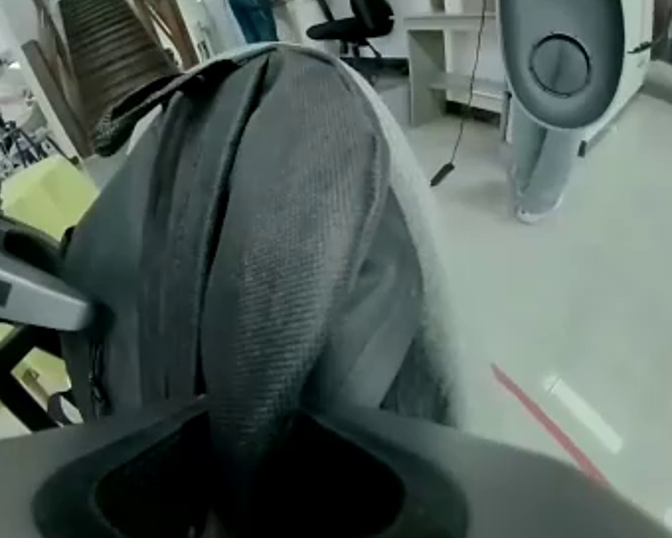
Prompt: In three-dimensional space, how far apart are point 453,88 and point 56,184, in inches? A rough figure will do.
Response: 82 in

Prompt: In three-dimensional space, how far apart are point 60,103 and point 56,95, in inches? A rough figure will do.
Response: 3 in

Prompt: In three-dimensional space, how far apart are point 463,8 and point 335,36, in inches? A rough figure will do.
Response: 35 in

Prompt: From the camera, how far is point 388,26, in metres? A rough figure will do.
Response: 1.76 m

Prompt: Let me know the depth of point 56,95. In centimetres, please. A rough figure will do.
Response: 164 cm

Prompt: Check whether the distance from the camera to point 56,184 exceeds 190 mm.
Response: yes

